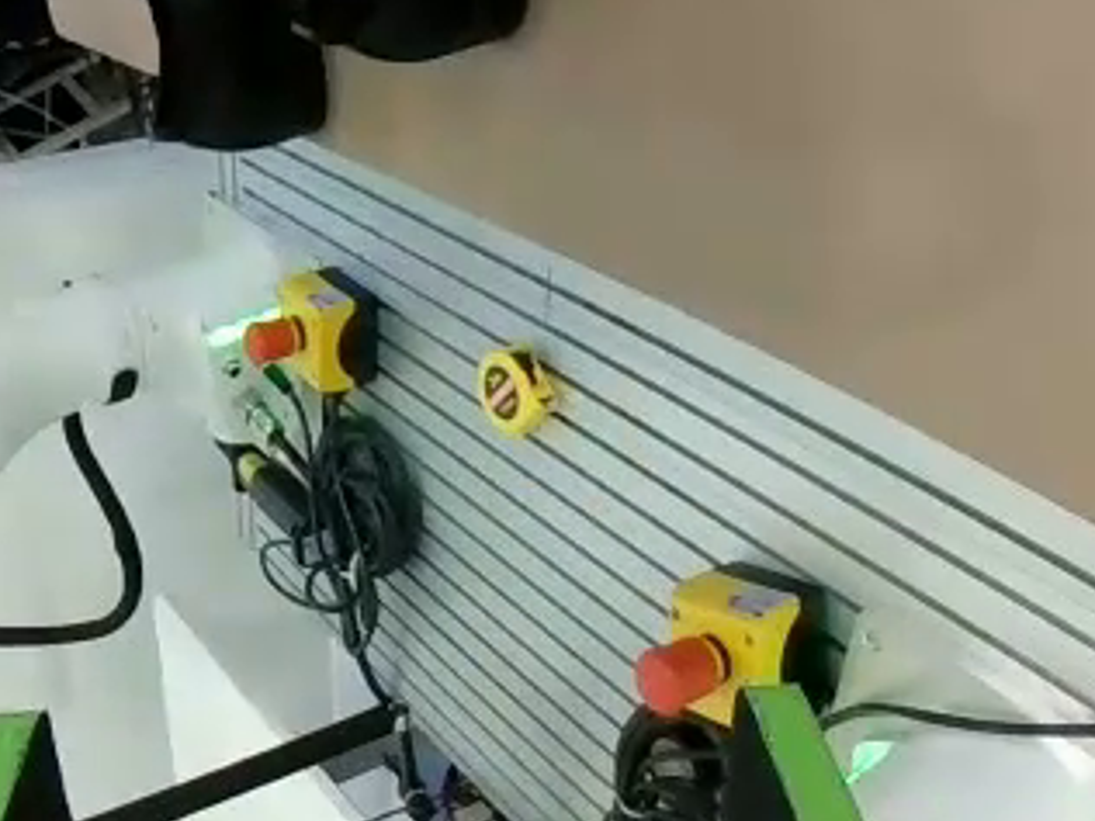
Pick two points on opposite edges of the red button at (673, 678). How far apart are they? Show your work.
Physical size ≈ 5.0 cm
Edges: (638, 689), (724, 665)
Size in the image = √((724 - 638)² + (689 - 665)²) = 89 px
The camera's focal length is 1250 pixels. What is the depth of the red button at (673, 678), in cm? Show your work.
Depth = focal length × physical size / size in the image = 1250 × 5.0 / 89 = 70.2 cm
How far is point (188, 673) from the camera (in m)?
1.41
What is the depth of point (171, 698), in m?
1.51
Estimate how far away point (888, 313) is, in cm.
42.9
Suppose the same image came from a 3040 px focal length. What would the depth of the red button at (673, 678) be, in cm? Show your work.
Depth = focal length × physical size / size in the image = 3040 × 5.0 / 89 = 170.8 cm
